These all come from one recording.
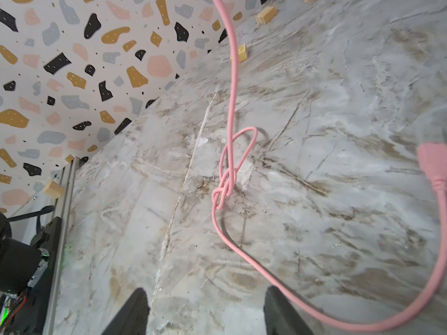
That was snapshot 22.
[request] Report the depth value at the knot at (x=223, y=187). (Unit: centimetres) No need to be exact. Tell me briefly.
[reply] Close to 25 cm.
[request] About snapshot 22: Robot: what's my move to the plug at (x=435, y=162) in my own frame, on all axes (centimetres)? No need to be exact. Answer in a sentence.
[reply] You'd move 17 cm to the right, 2 cm up and 8 cm forward.
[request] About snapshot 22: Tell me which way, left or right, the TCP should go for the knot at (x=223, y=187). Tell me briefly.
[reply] Confirmed: right.
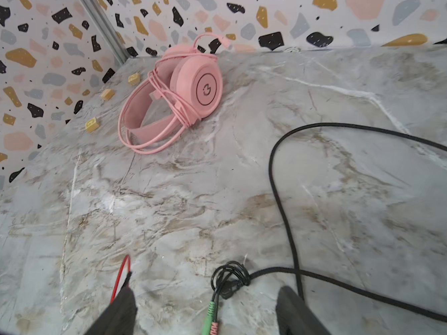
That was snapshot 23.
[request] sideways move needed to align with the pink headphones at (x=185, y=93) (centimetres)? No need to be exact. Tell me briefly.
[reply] About 3 cm to the left.
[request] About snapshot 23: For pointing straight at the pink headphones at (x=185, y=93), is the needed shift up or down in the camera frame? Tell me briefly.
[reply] Up.
